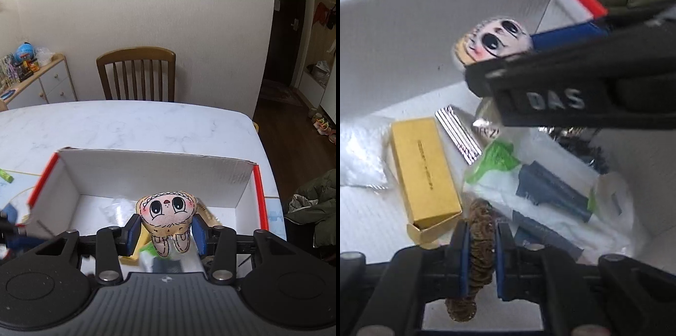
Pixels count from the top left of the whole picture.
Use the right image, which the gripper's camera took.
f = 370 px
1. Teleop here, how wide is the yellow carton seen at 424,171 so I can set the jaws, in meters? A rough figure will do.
Maybe 0.03 meters.
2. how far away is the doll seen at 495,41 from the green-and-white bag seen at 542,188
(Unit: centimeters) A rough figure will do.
About 8 centimeters.
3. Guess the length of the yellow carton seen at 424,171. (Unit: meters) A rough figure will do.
I'd put the yellow carton seen at 424,171 at 0.08 meters.
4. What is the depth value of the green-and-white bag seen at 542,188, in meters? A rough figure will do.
Roughly 0.20 meters from the viewpoint.
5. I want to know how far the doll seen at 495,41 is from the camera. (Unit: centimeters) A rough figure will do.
Depth: 20 centimeters.
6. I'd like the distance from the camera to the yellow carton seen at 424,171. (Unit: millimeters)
Somewhere near 224 millimeters.
